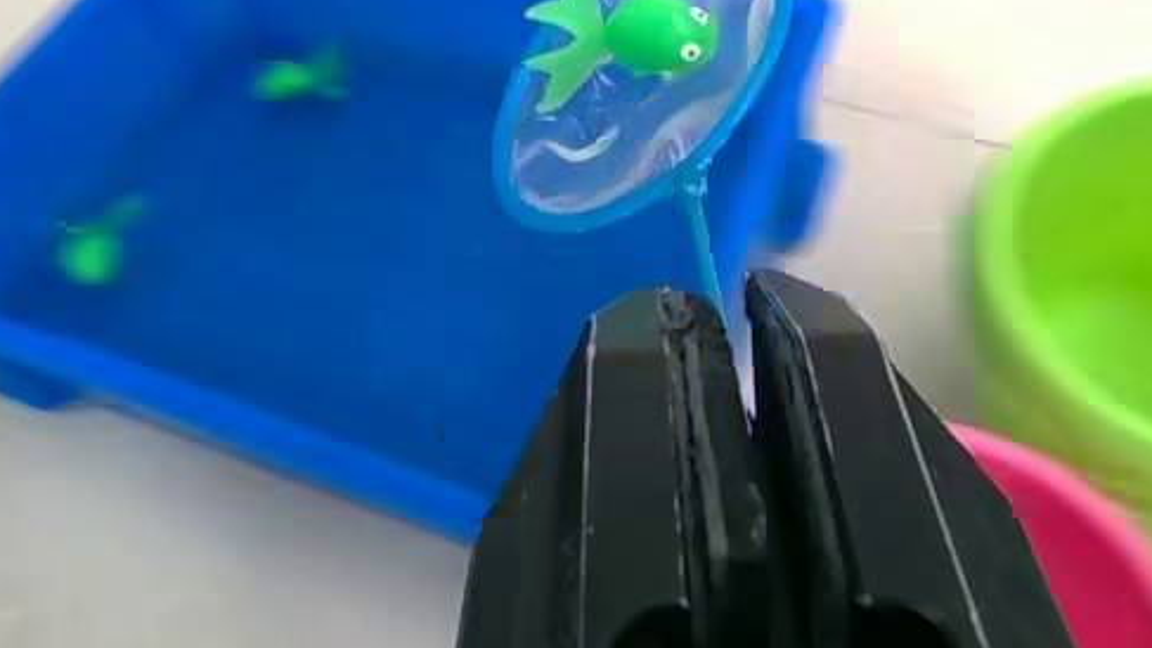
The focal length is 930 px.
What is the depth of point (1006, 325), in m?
0.210
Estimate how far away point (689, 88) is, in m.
0.190
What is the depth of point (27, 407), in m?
0.335
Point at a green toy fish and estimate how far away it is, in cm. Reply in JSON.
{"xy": [322, 74], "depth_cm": 39.9}
